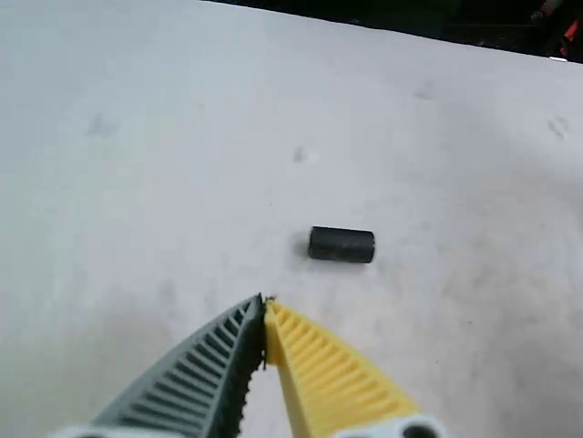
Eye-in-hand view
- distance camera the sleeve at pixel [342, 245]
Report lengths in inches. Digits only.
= 9.0
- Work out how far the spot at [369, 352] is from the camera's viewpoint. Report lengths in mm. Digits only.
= 206
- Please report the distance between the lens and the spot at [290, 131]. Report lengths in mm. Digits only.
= 310
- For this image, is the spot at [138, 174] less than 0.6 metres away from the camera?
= Yes.
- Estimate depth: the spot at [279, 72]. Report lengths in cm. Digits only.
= 35.9
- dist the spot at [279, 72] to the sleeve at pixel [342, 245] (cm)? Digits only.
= 19.7
